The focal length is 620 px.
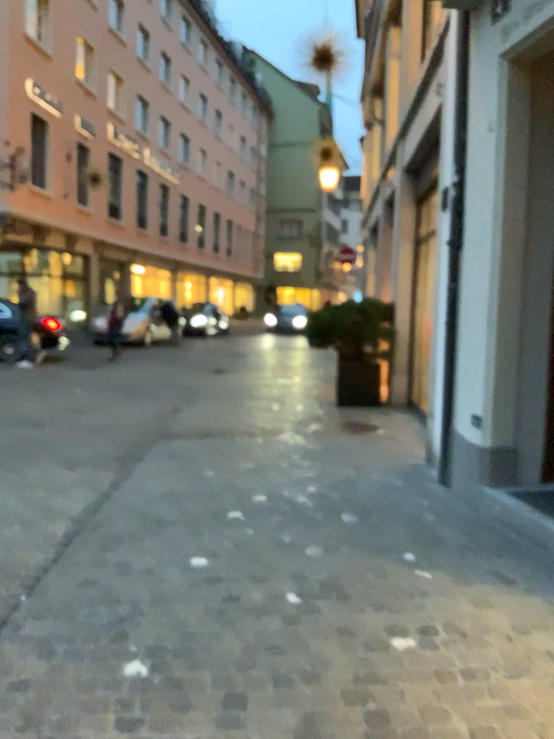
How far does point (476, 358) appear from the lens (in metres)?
4.03

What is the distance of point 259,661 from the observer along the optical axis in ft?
7.43

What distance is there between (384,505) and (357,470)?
872 millimetres

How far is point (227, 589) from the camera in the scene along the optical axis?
2.84 meters

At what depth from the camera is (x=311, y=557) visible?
10.5 ft

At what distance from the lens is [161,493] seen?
14.1 feet

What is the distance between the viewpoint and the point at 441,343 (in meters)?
4.64

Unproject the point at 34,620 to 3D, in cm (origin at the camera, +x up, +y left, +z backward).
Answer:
(-107, 99, -256)

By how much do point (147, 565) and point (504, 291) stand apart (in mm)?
2624

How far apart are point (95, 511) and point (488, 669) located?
2.55m

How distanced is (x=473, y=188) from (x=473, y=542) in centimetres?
221

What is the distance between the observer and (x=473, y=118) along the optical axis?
405cm

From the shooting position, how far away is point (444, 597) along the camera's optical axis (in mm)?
2742

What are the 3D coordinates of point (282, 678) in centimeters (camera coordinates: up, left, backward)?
(-110, -2, -216)

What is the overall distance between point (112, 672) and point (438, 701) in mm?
1118

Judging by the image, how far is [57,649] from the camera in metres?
2.34

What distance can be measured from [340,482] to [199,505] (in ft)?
3.66

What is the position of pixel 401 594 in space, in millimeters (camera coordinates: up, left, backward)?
(-1038, -557, -2770)
